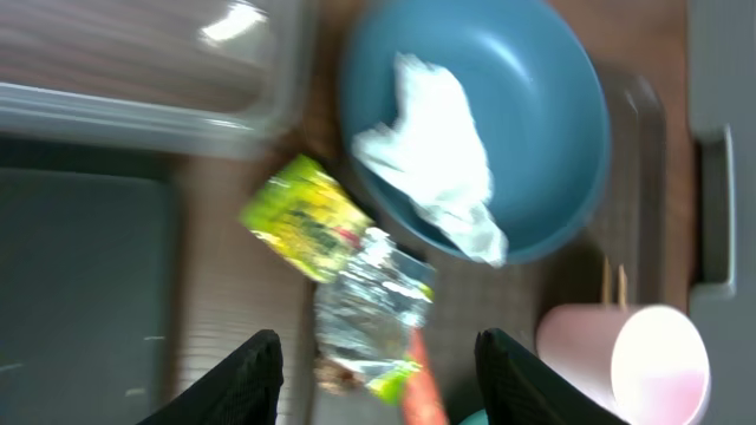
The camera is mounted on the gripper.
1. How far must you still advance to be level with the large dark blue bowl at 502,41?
Roughly 26.2 centimetres.
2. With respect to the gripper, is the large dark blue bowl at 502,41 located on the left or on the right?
Right.
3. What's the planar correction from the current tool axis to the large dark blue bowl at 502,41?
9.7 centimetres right and 6.1 centimetres up.
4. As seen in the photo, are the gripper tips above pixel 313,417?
Yes.
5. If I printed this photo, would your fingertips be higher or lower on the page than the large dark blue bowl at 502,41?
Lower.
